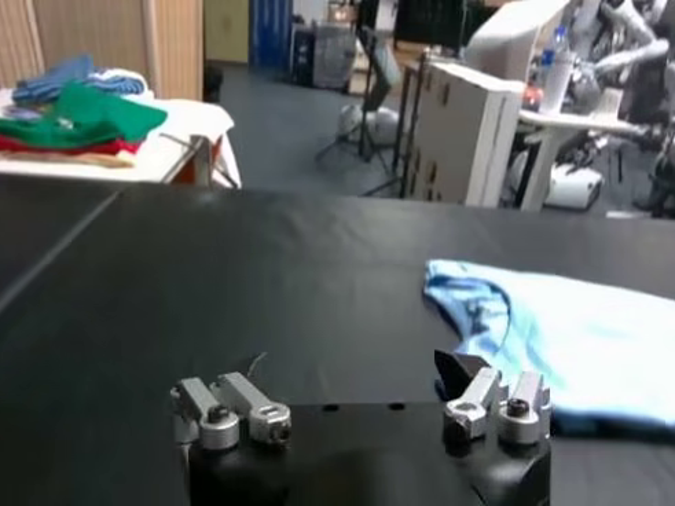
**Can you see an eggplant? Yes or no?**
no

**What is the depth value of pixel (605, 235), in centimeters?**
66 cm

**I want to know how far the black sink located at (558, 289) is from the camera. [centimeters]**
not found

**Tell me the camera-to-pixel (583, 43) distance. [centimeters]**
269 cm

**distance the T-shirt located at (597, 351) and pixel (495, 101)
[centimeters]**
110 cm

